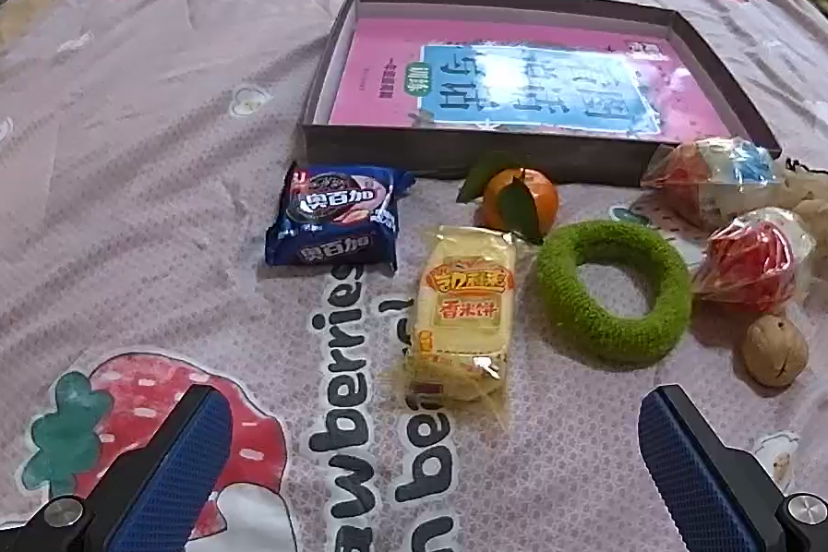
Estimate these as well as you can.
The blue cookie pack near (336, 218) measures 6 cm across.
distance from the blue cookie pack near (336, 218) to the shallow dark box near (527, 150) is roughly 12 cm
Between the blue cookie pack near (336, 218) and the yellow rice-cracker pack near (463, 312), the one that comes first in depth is the yellow rice-cracker pack.
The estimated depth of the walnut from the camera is 21 cm.
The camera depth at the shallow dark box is 32 cm.
